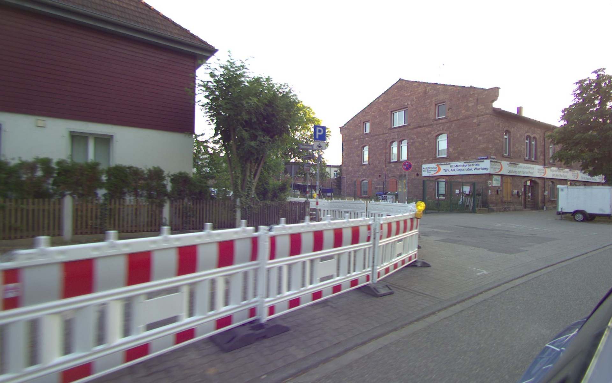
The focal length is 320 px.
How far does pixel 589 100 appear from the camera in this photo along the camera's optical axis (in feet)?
63.9

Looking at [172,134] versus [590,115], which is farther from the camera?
[590,115]

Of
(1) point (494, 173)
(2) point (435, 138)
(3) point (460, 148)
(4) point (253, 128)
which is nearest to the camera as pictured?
(4) point (253, 128)

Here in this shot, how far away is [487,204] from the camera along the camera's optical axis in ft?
79.5

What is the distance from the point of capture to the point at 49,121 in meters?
8.65

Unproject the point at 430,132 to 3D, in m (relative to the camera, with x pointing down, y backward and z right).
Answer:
(-4.80, -28.60, 11.62)

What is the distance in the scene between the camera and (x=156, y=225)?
28.8 ft

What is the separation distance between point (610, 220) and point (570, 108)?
22.8ft

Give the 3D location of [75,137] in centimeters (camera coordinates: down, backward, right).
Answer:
(-143, -934, -670)

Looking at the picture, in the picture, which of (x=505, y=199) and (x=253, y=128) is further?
(x=505, y=199)

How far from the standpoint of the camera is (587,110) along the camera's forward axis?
21302 mm

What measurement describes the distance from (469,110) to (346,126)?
15222mm

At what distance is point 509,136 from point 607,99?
24.3 feet

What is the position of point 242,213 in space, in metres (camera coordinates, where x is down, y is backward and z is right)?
(0.78, -10.26, -1.93)

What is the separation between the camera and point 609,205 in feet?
58.9

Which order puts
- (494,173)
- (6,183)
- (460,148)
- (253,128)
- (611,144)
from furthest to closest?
(460,148) → (494,173) → (611,144) → (253,128) → (6,183)

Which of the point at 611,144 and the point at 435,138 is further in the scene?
the point at 435,138

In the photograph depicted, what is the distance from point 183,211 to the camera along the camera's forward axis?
9.22 m

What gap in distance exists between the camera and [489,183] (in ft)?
79.3

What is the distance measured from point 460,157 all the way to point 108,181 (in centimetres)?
2561

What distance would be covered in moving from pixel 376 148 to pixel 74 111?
29.2 meters

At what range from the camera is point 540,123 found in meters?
28.6

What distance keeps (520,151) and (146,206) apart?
29041mm
